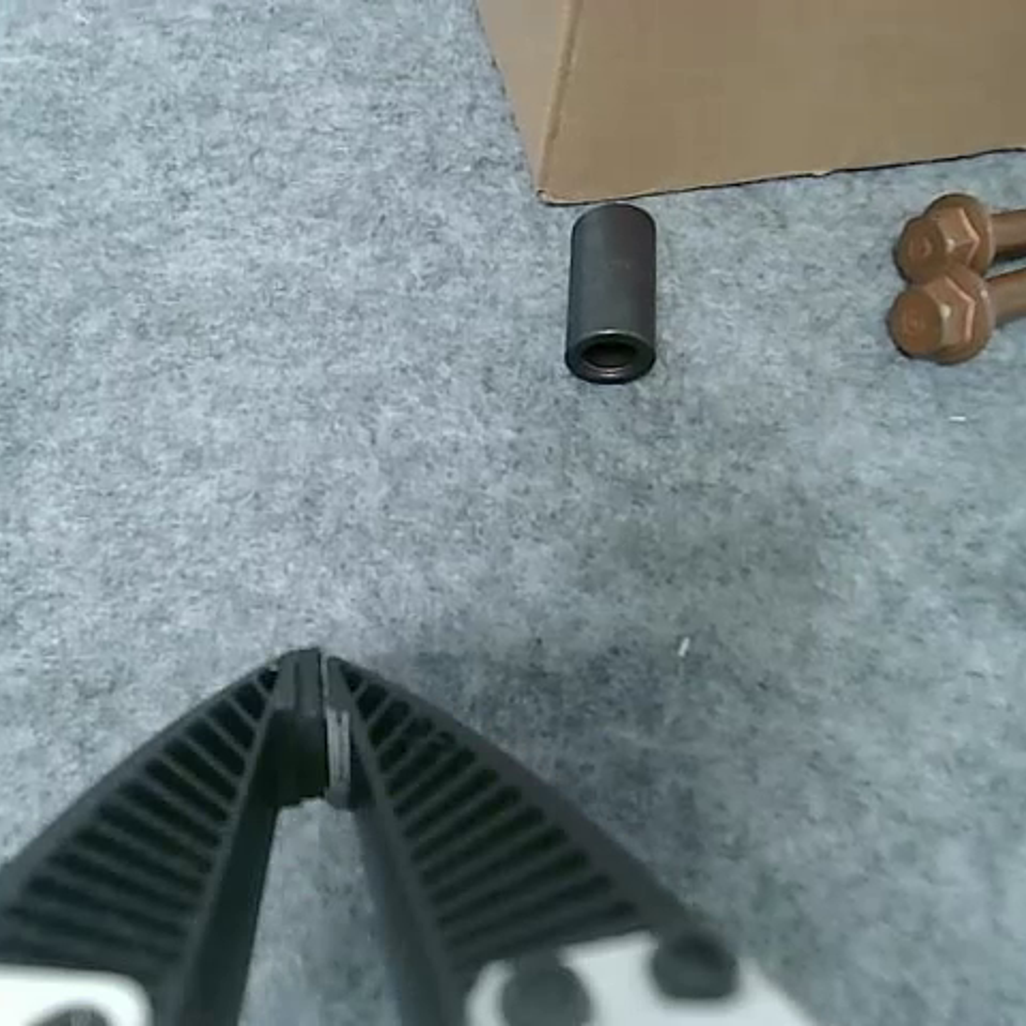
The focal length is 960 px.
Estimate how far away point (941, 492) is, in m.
0.192
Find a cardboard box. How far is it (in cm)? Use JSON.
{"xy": [638, 97], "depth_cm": 20.1}
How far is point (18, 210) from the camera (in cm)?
22.7
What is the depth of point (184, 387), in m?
0.205
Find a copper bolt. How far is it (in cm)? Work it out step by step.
Pixel: (956, 229)
Endpoints: (977, 202), (987, 269)
Span in pixels = √((987 − 977)² + (269 − 202)²) = 68 px
Actual span ≈ 1.4 cm
Depth = focal length × actual span / span in pixels = 960 × 1.4 / 68 = 19.8 cm
